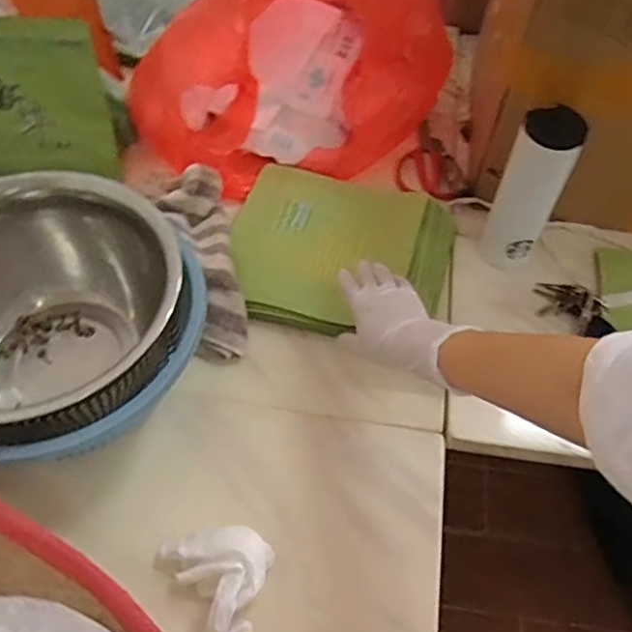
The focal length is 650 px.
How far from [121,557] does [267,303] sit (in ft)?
1.000

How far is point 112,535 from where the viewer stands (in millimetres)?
635

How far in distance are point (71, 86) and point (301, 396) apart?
0.480 meters

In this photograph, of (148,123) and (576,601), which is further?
(576,601)

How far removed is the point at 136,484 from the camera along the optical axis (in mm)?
669

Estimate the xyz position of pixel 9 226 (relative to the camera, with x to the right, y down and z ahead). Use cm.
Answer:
(-29.6, -8.7, 63.6)

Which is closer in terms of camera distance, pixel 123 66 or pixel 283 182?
pixel 283 182

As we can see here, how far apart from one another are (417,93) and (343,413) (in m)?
0.478

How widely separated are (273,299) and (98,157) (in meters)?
0.331

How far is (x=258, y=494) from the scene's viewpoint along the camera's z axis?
667 mm

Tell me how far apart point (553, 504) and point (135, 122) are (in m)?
1.116

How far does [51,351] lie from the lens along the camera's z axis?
0.749m

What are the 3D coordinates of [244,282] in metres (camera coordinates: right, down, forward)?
(-0.085, -0.040, 0.770)

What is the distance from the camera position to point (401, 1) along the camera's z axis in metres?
0.831

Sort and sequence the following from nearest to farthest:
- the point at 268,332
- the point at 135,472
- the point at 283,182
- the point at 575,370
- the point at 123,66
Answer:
the point at 575,370 → the point at 135,472 → the point at 268,332 → the point at 283,182 → the point at 123,66

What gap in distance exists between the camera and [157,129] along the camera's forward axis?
85.0 cm

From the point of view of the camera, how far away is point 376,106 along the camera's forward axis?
35.27 inches

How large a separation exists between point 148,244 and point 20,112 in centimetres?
30.1

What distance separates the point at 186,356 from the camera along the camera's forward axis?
650 mm

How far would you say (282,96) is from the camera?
0.922 meters

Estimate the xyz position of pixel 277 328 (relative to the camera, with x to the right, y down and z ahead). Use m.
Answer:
(-0.045, 0.014, 0.771)

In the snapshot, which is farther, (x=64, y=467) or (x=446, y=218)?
(x=446, y=218)

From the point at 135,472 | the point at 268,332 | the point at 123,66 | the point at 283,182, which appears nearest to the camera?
the point at 135,472
